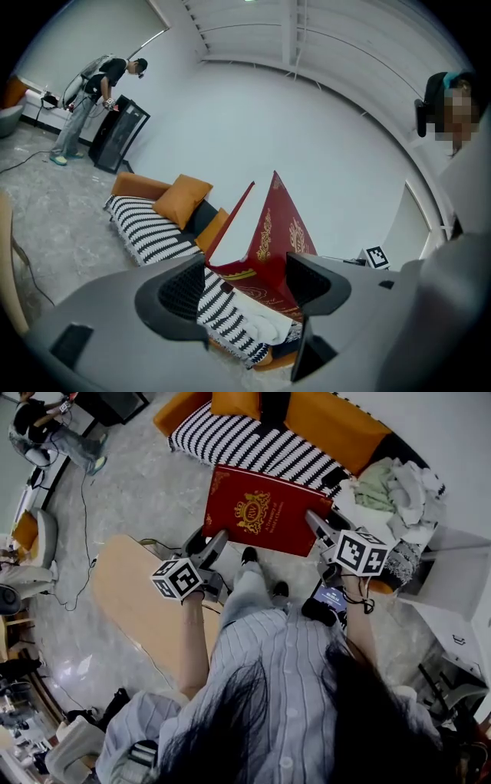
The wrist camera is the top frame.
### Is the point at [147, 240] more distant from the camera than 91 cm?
no

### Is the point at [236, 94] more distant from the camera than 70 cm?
yes

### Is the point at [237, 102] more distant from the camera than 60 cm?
yes

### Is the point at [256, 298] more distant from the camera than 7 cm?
yes

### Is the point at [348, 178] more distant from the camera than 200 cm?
no

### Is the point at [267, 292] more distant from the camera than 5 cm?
yes

